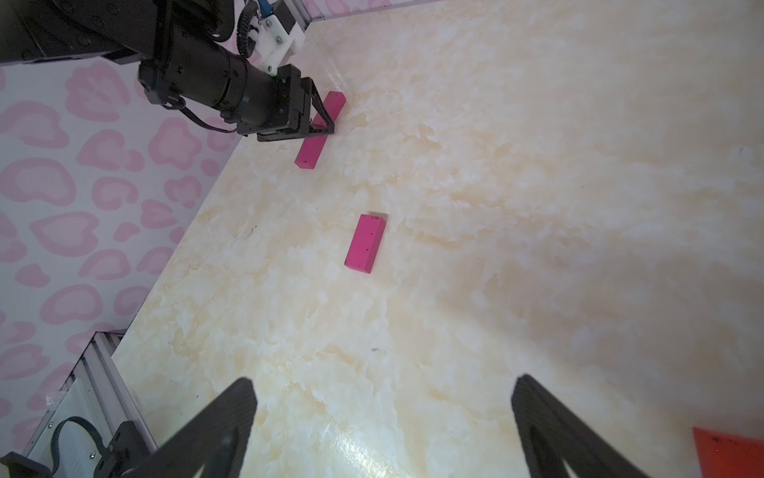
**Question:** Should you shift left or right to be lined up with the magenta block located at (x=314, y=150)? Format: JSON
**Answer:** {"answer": "left"}

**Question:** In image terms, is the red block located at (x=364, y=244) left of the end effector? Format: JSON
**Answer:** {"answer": true}

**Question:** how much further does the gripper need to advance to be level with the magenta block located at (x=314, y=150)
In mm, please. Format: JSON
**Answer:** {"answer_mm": 349}

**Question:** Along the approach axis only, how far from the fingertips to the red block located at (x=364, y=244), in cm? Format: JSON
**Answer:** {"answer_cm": 20.5}

